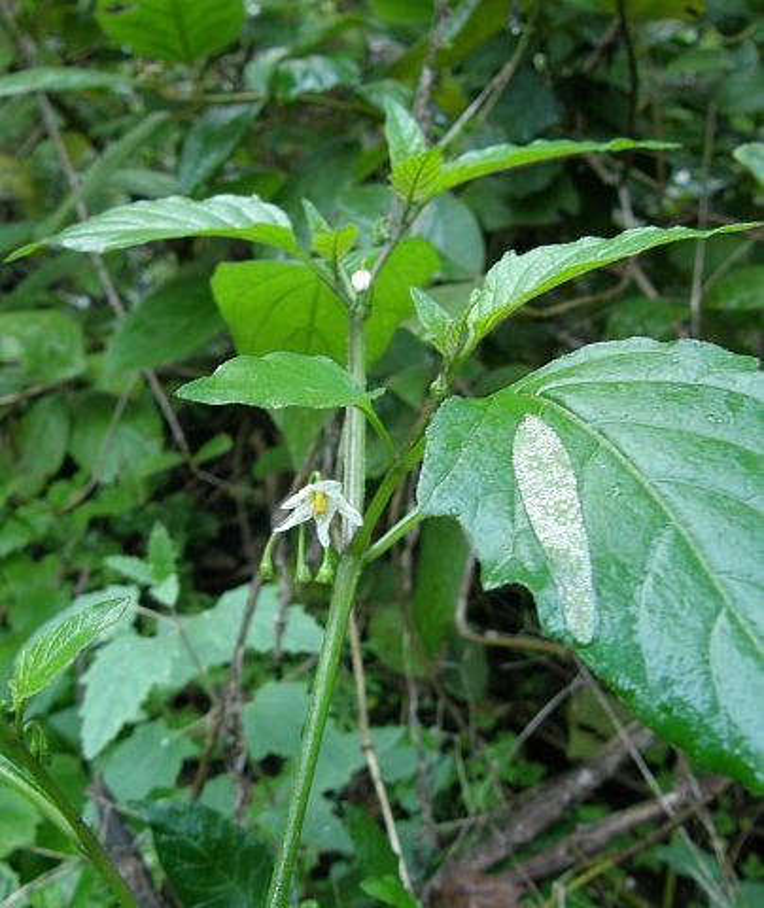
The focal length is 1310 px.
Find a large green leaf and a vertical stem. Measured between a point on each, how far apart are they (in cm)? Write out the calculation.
Large green leaf: pixel (558, 269), depth ≈ 17.4 cm
Vertical stem: pixel (329, 634), depth ≈ 17.3 cm
Offset in the image plane ≈ 5.7 cm
Depth offset = 17.4 − 17.3 = 0.1 cm
Distance = √(offset in the image plane² + depth offset²) = √(5.7² + 0.1²) = 5.7 cm
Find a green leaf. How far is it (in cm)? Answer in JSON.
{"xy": [174, 226], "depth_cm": 20.5}
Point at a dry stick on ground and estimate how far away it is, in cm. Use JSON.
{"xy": [373, 753], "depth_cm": 27.4}
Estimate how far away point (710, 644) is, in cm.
14.6
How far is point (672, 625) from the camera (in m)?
0.147
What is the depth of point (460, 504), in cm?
15.7
